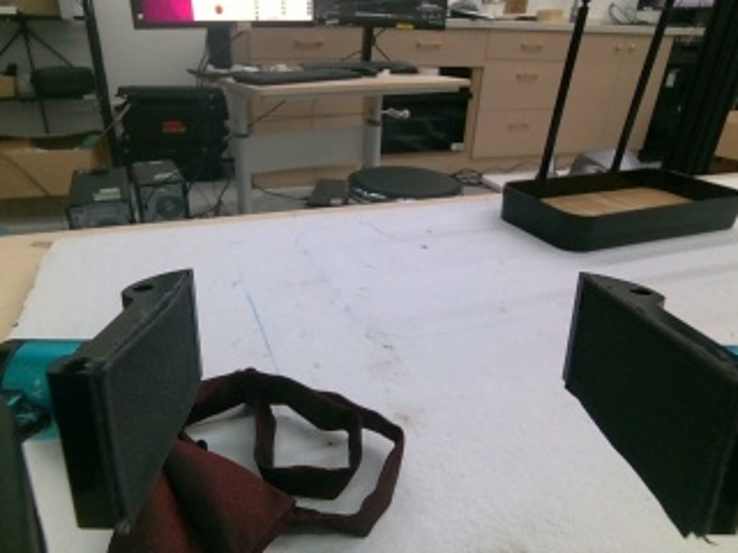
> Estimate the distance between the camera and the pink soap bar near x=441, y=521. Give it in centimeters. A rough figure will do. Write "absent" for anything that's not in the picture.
absent
> Estimate the camera's range to the loose strap near x=326, y=427. Give it in centimeters. A rough figure will do. Write "absent" for anything that's not in the picture.
20
